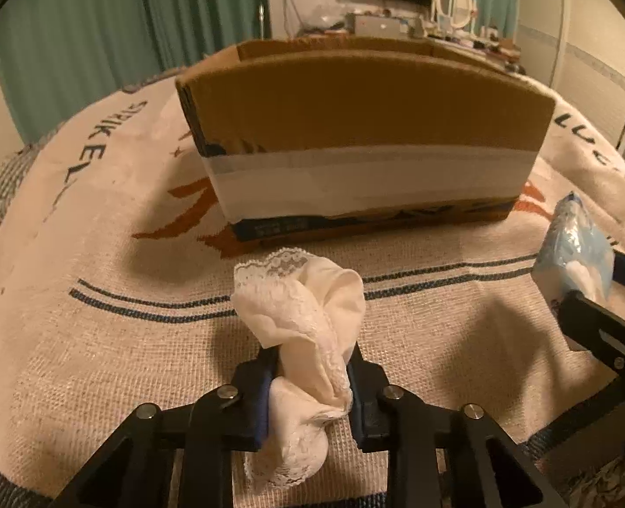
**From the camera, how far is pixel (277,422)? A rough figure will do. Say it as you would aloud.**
Seven centimetres

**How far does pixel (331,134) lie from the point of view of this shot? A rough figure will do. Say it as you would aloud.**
Eleven centimetres

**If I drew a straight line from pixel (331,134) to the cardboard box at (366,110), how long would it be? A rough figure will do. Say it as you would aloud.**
Two centimetres

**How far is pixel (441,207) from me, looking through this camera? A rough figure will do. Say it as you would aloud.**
Sixteen centimetres

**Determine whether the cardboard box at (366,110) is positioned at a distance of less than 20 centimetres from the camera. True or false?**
True

